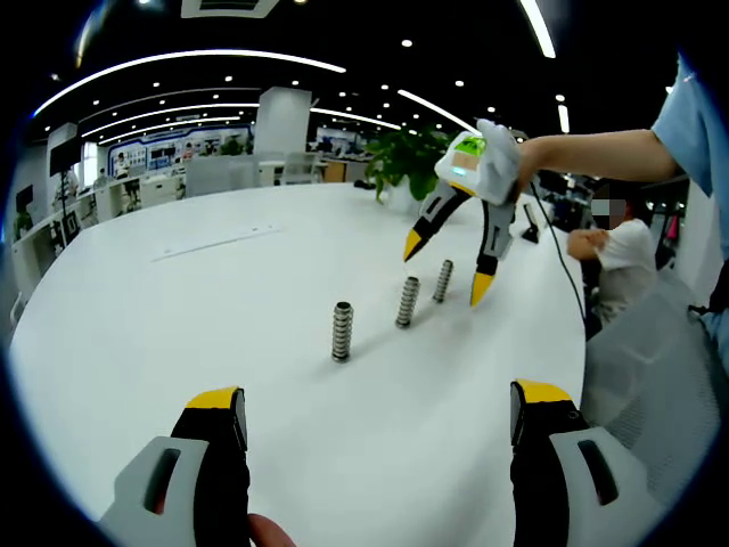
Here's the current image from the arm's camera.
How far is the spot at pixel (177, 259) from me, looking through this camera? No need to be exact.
about 32 cm
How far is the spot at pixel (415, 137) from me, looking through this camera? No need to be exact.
about 61 cm
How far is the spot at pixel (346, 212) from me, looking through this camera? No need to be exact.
about 68 cm
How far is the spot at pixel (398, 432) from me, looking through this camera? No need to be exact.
about 15 cm
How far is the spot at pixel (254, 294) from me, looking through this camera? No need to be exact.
about 27 cm
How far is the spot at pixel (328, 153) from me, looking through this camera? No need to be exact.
about 532 cm
